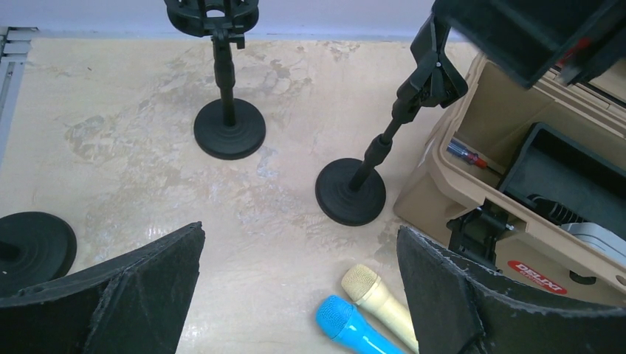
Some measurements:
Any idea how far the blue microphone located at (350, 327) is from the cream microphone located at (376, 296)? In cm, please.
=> 5.0 cm
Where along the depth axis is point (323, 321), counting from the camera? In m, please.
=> 0.378 m
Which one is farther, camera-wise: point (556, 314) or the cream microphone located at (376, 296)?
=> The cream microphone located at (376, 296)
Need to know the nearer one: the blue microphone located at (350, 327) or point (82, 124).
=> The blue microphone located at (350, 327)
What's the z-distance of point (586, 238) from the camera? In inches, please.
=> 13.9 in
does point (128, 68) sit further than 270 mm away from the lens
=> Yes
